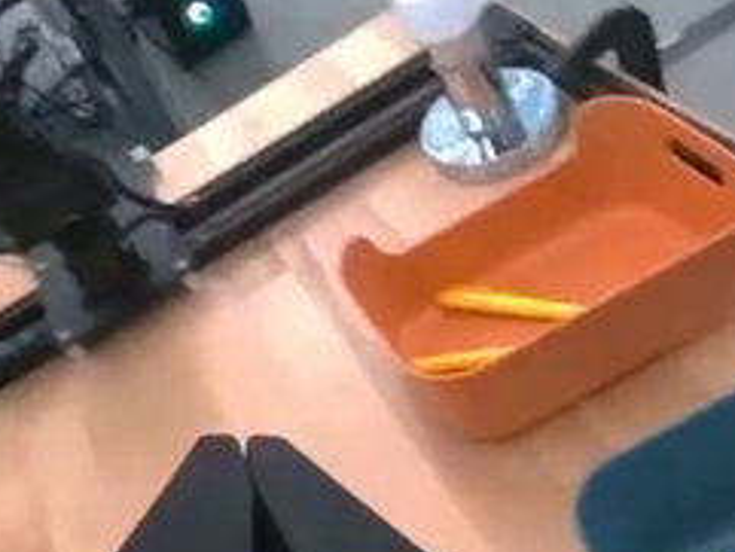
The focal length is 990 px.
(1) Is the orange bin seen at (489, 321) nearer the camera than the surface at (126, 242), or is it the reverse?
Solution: the orange bin seen at (489, 321)
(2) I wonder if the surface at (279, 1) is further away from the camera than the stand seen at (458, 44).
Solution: yes
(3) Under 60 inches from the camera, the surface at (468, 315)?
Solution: yes
